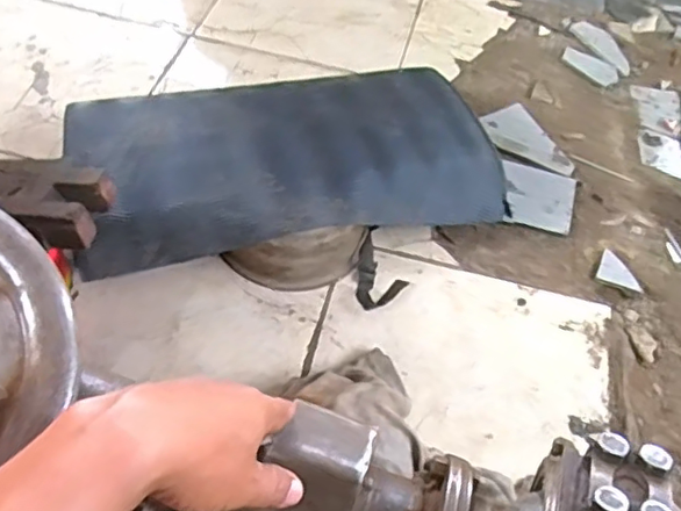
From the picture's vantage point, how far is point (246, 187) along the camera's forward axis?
2.837 ft

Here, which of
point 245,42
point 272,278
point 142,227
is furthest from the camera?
point 245,42

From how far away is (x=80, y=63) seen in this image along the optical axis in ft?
3.690

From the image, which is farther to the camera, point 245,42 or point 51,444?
point 245,42

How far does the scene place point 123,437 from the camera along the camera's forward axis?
0.951ft

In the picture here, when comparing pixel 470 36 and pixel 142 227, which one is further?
pixel 470 36

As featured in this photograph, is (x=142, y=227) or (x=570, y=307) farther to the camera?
(x=570, y=307)

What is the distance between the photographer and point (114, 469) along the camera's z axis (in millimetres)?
281

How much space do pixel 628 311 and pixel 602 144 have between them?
0.336 meters

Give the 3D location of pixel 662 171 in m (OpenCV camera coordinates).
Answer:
(0.543, -0.142, 1.123)

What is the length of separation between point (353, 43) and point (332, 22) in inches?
2.66

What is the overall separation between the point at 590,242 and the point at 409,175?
321mm

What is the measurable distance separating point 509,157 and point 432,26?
35.6 centimetres

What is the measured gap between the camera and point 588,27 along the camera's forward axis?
4.323 ft

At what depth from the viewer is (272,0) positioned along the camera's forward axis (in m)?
1.279

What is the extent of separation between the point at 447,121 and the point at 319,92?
7.88 inches

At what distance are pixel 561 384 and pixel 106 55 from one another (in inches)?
35.18

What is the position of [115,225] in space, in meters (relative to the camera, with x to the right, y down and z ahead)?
(-0.275, -0.036, 0.817)

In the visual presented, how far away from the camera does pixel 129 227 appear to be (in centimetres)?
82.0

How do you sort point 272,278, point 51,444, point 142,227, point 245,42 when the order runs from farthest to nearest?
point 245,42, point 272,278, point 142,227, point 51,444

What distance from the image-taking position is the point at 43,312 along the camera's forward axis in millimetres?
454

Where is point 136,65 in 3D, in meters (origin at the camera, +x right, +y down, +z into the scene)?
(-0.347, -0.324, 1.137)

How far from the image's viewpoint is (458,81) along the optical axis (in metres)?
1.193
